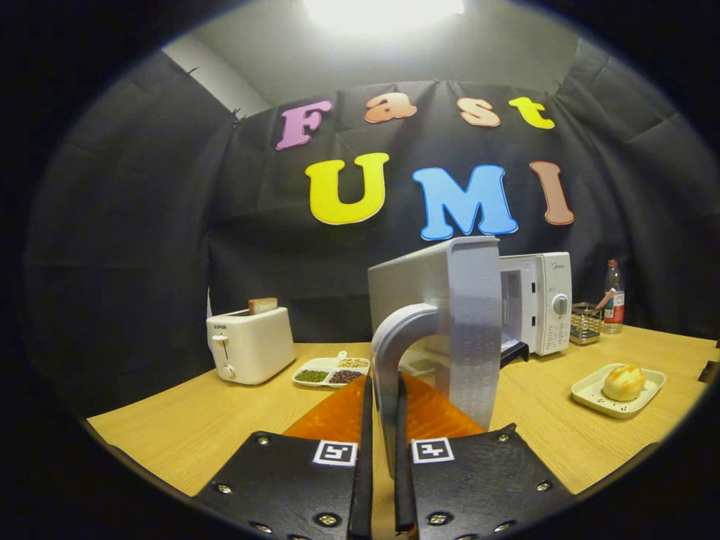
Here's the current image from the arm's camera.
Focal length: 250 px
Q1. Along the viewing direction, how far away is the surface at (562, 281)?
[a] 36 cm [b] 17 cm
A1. a

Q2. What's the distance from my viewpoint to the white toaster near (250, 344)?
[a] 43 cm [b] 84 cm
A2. a

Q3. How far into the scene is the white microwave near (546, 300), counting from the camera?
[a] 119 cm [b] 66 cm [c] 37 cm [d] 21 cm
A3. c

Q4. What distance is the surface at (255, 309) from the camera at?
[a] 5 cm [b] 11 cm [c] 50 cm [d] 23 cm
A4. c

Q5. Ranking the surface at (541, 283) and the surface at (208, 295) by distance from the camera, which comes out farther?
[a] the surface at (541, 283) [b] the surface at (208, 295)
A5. b

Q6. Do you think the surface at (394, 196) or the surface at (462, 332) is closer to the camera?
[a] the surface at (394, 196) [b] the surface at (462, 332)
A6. b

